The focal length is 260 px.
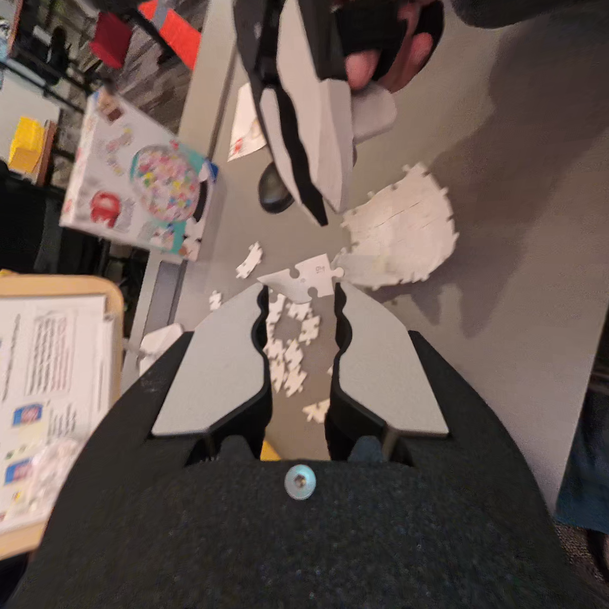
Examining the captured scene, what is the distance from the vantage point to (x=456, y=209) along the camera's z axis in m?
0.253

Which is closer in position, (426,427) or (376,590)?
(376,590)

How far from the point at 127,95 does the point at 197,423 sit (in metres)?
4.267

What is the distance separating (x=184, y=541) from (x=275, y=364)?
0.319m

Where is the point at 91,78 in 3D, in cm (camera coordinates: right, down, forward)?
(-288.1, -306.2, 345.7)

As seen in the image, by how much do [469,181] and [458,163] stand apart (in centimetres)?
2.3

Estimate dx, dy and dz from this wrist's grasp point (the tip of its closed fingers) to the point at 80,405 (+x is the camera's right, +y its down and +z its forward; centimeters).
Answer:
(-30.7, 14.8, 20.9)

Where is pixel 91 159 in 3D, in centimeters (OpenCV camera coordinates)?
(-29.3, -19.9, 35.1)

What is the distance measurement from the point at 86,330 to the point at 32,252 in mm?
1492

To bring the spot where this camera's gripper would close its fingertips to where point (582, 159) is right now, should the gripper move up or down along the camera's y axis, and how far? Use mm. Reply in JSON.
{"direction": "up", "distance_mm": 108}

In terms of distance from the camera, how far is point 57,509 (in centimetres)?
4.9

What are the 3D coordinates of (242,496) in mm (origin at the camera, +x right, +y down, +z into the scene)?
(-11, 35, 47)

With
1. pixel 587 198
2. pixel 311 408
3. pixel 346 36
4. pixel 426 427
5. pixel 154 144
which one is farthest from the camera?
pixel 154 144

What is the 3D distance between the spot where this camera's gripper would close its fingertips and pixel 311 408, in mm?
221

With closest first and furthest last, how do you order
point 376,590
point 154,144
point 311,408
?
point 376,590
point 311,408
point 154,144

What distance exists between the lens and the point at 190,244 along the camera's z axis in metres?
0.488

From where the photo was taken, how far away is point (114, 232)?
15.31 inches

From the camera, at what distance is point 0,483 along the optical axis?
303mm

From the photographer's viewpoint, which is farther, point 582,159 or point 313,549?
point 582,159

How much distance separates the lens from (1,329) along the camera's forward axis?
34.5 cm

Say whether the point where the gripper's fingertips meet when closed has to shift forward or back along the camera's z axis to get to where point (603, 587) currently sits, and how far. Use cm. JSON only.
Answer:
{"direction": "forward", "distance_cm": 44.2}

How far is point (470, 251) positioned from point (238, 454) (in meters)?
0.267

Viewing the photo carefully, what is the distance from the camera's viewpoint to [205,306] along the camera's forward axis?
1.543 ft

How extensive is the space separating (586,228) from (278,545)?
11.49 inches

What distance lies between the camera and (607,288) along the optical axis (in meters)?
0.189

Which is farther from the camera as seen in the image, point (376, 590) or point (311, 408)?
point (311, 408)

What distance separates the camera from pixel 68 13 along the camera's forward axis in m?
3.401
